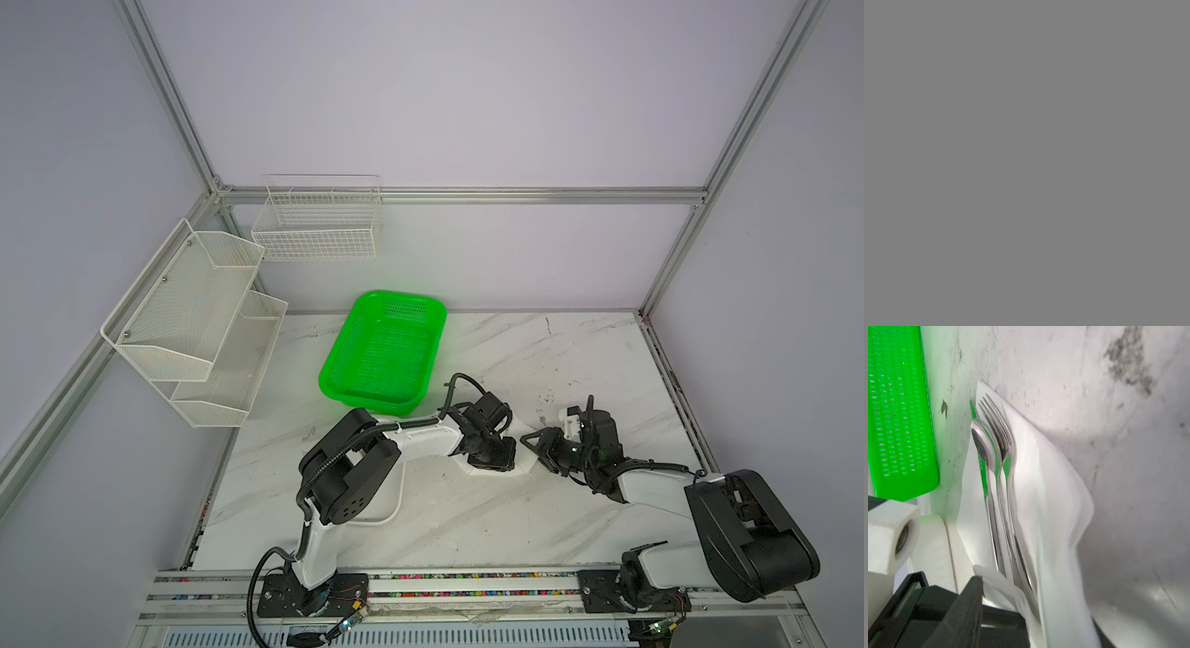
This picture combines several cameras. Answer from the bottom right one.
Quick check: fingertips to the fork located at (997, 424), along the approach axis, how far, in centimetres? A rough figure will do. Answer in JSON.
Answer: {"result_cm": 9}
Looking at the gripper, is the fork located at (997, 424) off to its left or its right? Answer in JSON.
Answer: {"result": "left"}
